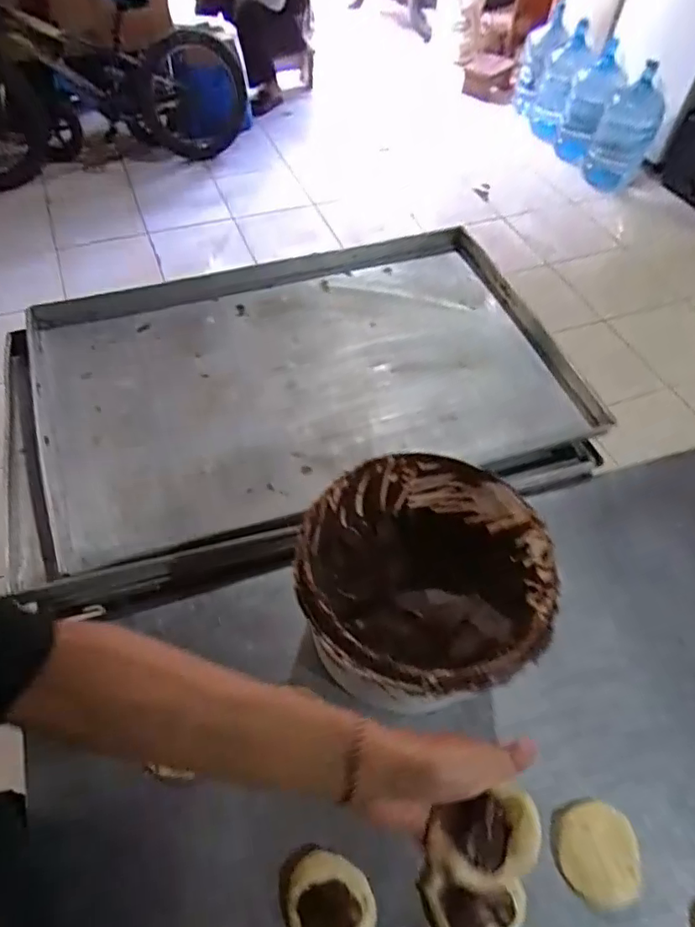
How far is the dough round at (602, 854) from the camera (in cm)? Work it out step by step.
Opposite edges: (597, 799), (597, 908)
Physical size ≈ 9.8 cm
Size in the image = 908 − 799 = 109 px
Focal length ≈ 560 px
Depth = focal length × physical size ÷ size in the image = 560 × 9.8 ÷ 109 = 50.3 cm
